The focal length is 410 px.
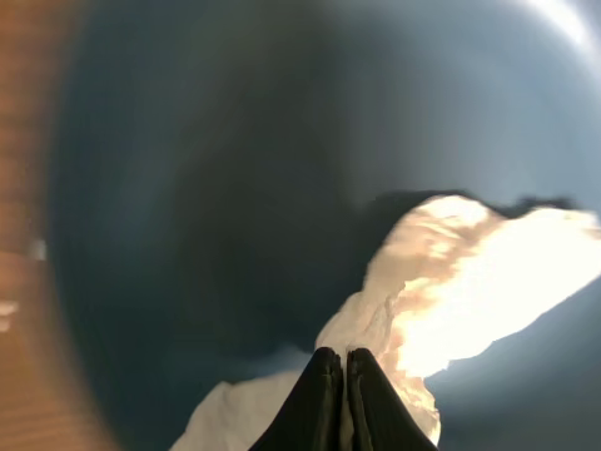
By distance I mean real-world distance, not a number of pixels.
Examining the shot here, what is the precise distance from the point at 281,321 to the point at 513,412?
0.08 meters

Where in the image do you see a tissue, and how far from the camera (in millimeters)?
[486, 274], 131 millimeters

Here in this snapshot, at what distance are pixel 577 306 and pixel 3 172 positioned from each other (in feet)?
0.63

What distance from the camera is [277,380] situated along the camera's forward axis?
133 mm

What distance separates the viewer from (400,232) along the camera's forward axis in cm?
13.4

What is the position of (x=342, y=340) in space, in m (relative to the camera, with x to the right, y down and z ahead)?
(0.013, 0.036, 0.128)

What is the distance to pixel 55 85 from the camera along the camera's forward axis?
0.13 metres

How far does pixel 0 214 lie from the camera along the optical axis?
133mm

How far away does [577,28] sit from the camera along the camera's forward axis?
12.4 cm

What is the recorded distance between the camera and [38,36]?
0.13 metres

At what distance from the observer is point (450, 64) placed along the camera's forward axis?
131mm

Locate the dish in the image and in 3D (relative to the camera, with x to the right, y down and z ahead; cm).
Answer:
[248, 150], at (-1.6, -2.3, 12.8)

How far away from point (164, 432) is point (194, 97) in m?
0.11

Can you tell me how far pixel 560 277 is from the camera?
5.22 inches

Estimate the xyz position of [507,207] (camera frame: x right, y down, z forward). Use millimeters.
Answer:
(71, -6, 134)

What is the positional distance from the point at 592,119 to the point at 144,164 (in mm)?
147
